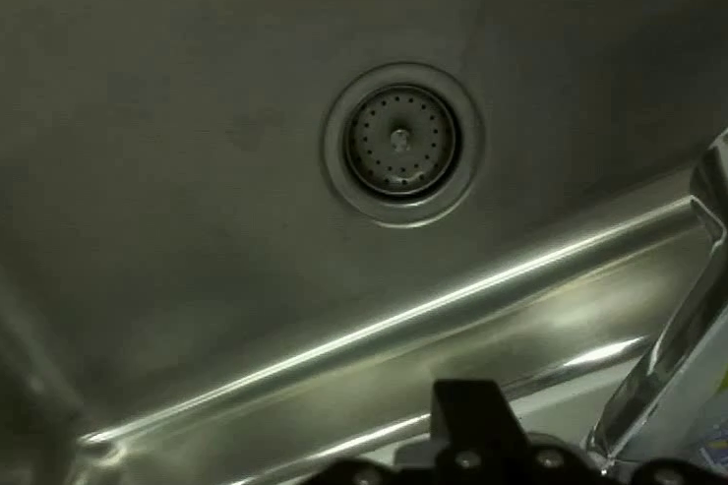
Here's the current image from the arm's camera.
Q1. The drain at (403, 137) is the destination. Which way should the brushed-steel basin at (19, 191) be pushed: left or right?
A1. right

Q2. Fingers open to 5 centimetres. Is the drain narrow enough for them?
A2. no

